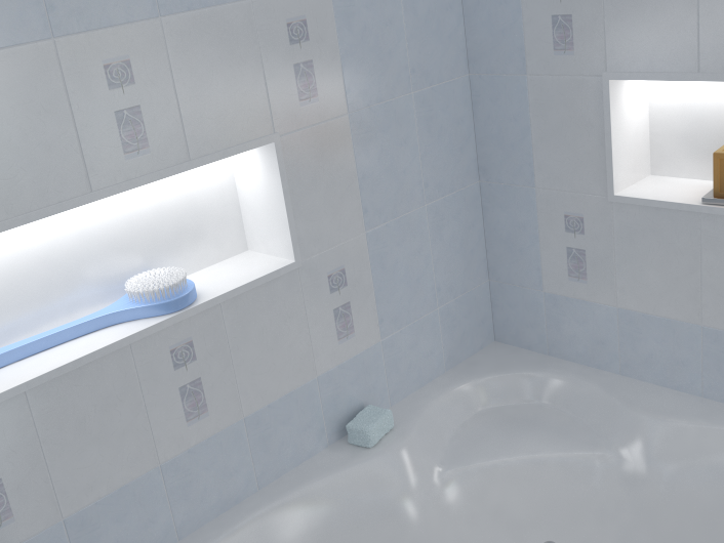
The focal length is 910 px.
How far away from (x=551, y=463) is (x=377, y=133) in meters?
1.03

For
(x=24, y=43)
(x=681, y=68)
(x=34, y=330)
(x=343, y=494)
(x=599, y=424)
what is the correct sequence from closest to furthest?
(x=24, y=43) → (x=34, y=330) → (x=681, y=68) → (x=343, y=494) → (x=599, y=424)

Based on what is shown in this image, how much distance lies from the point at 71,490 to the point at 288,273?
2.42ft

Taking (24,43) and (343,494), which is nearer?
(24,43)

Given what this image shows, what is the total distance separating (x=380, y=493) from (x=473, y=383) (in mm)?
531

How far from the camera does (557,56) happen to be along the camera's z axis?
2.47m

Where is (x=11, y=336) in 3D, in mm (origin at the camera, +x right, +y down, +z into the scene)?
(-790, 147, 2047)

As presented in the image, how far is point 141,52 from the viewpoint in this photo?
6.38 feet

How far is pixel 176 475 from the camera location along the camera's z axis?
2.20 meters

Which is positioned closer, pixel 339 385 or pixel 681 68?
pixel 681 68

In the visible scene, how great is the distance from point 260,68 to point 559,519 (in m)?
1.46

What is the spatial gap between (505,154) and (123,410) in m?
1.34

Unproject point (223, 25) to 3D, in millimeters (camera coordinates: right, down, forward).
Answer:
(-319, -566, 2077)

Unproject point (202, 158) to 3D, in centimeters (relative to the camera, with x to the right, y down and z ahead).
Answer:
(-37, -26, 209)

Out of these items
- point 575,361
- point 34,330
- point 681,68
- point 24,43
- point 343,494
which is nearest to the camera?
point 24,43

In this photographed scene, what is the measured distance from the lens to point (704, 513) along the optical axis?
2.37 m

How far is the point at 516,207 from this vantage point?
9.04 ft

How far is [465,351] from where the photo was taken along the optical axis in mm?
2915

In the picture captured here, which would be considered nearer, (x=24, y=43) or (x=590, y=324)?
(x=24, y=43)

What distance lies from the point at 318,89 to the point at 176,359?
76cm

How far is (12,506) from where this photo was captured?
1.91m

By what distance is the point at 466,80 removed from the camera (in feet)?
8.87

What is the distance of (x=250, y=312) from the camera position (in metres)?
2.27
